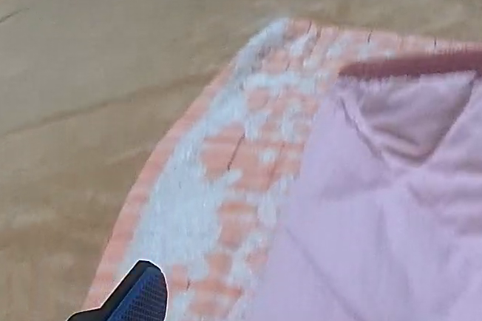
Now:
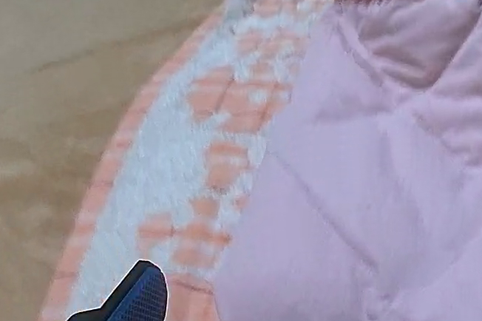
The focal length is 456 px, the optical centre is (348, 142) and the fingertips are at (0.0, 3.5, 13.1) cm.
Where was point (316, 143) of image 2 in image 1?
[321, 219]
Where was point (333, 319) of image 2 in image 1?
out of view
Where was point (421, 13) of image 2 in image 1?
[415, 95]
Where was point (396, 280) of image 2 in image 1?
out of view
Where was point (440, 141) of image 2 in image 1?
[433, 212]
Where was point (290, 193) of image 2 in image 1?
[296, 262]
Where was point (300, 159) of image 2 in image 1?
[306, 233]
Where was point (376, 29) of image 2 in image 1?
[376, 106]
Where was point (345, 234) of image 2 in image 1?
[344, 302]
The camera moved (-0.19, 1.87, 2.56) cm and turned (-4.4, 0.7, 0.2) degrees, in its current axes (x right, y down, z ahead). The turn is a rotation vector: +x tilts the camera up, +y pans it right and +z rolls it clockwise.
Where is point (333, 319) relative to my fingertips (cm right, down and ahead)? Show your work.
In image 1: out of view, so can't triangulate
Depth by eye ≈ 14.7 cm
Right of the camera ≈ -0.5 cm
Down from the camera ≈ 6.0 cm
From the fingertips = (right, down, depth) − fingertips = (-0.5, 6.0, 14.7) − (0.0, 3.5, 13.1) = (-0.5, 2.5, 1.6) cm
Between the fingers? no
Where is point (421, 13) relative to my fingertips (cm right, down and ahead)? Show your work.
In image 1: (415, 95)
Lens distortion: too large to triangulate
Depth by eye ≈ 21.9 cm
Right of the camera ≈ 3.6 cm
Down from the camera ≈ -6.4 cm
From the fingertips = (right, down, depth) − fingertips = (3.6, -6.4, 21.9) − (0.0, 3.5, 13.1) = (3.6, -9.9, 8.8) cm
Between the fingers? no
